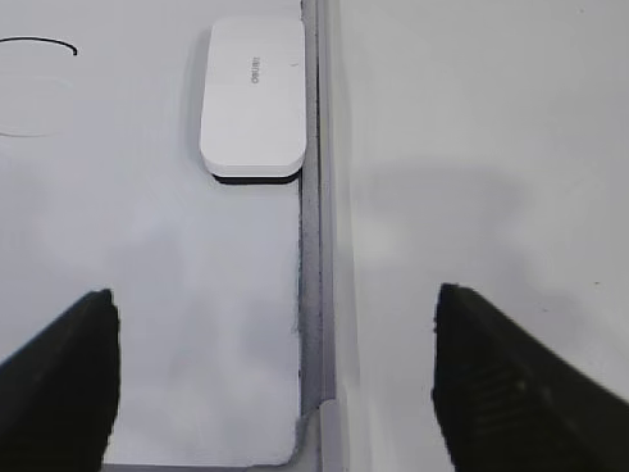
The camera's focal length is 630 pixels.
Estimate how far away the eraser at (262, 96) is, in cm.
37.7
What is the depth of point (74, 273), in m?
0.339
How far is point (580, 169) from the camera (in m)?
0.388
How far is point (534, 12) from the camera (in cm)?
47.6
